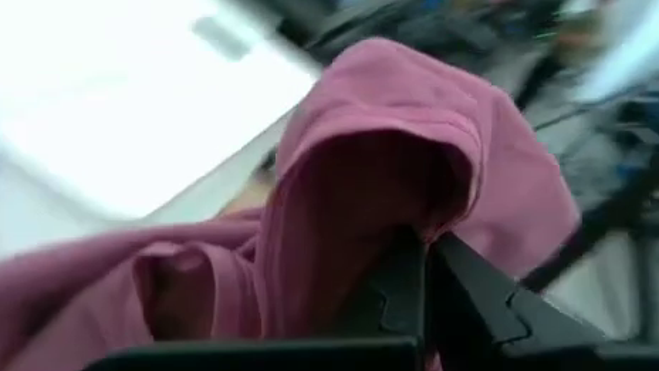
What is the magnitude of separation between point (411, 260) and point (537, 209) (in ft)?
0.187

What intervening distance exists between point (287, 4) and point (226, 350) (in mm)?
1041

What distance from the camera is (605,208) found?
2.011ft

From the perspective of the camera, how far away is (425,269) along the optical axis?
83mm

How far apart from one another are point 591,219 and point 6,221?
665 mm

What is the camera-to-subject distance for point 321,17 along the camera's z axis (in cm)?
103.8

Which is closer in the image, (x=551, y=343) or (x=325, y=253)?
(x=551, y=343)

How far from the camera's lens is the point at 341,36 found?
106.7 centimetres

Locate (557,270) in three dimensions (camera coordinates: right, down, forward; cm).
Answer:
(35.1, 13.2, 67.7)

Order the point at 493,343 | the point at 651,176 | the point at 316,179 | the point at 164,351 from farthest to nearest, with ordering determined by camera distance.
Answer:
the point at 651,176
the point at 316,179
the point at 493,343
the point at 164,351

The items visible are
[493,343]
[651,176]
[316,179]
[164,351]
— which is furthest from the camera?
[651,176]

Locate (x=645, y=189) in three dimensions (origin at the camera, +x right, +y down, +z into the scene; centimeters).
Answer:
(43.0, 0.7, 58.0)

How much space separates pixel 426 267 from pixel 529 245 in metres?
0.051

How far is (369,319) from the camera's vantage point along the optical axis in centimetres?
6.5

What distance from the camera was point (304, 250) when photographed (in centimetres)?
11.0

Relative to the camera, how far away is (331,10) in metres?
1.088

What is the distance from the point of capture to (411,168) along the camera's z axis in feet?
0.349

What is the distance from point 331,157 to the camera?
0.106 meters

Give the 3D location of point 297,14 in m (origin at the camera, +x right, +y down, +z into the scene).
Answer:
(-0.067, -0.369, 0.991)

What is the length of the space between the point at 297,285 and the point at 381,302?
0.045 meters

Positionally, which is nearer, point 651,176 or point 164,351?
point 164,351
